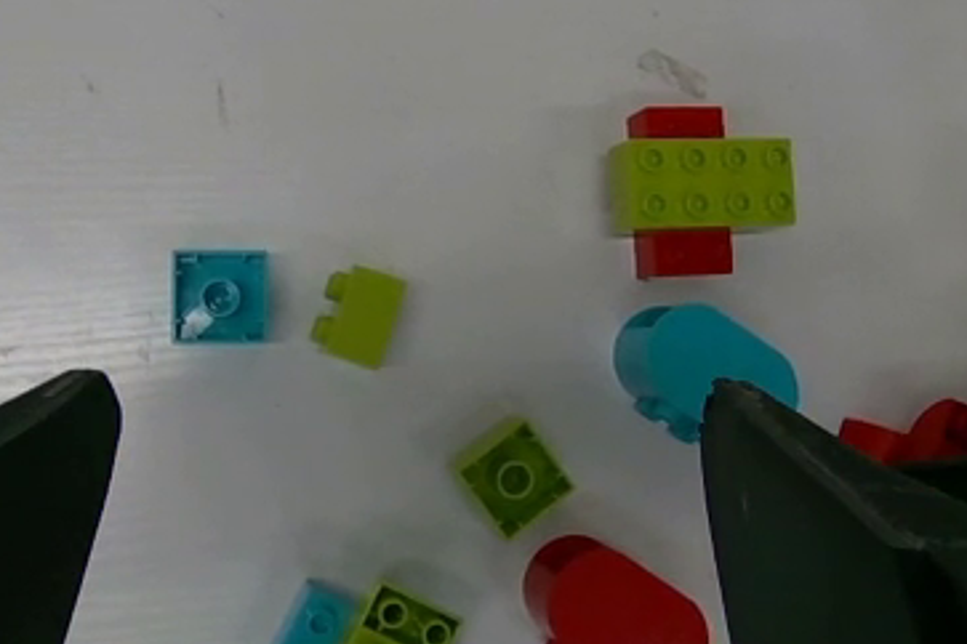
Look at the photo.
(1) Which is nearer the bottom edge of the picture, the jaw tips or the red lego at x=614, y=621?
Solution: the red lego at x=614, y=621
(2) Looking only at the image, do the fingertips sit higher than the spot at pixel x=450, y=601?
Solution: yes
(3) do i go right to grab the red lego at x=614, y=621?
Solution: yes
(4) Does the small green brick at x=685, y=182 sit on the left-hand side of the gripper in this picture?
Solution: no
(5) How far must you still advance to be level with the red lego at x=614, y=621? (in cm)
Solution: 5.7 cm
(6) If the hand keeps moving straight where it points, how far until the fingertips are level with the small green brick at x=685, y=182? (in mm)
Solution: 180 mm
